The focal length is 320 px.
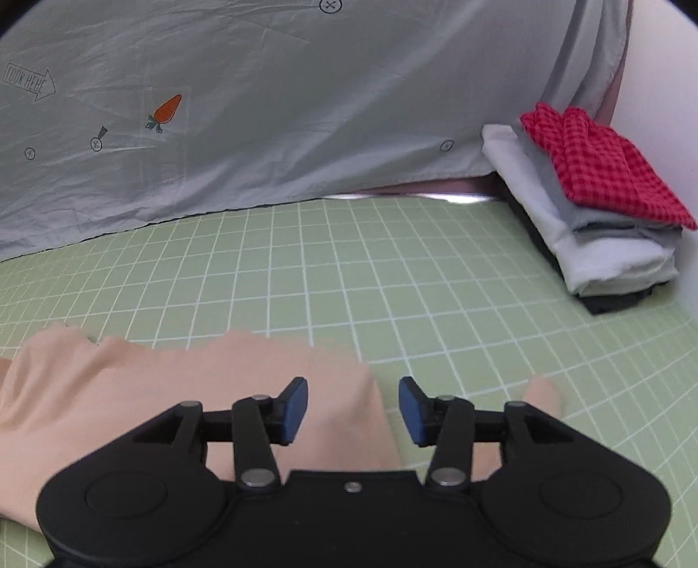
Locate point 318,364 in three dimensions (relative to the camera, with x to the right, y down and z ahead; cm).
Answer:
(-3.0, 4.7, 24.7)

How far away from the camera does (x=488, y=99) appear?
1.378 ft

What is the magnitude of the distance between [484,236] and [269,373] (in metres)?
0.34

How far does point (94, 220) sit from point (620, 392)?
2.523 ft

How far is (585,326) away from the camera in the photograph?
30.6cm

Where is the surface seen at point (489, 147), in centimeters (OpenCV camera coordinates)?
(21.4, -25.2, 45.3)

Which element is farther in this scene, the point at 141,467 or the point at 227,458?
the point at 227,458

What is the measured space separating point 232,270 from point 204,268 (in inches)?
1.44

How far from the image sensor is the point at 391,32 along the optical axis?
0.33 metres

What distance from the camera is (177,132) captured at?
1.231 feet

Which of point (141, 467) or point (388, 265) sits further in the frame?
point (388, 265)

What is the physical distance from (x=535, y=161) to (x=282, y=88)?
37.0cm

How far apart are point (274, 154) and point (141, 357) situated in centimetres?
34.2

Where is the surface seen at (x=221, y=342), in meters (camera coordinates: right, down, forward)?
(-0.119, 0.034, 0.269)

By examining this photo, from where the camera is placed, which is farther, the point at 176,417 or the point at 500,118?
the point at 500,118

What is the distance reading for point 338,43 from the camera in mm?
329

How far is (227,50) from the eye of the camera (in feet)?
1.00

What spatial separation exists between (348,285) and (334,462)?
0.19 metres

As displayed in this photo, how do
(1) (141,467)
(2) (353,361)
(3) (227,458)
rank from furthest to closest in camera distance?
(2) (353,361) > (3) (227,458) > (1) (141,467)

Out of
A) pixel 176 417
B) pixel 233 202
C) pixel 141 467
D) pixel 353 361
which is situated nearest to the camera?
pixel 141 467

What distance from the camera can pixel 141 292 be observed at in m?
0.31

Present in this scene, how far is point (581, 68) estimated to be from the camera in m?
0.35

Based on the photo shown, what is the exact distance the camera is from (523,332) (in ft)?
0.97
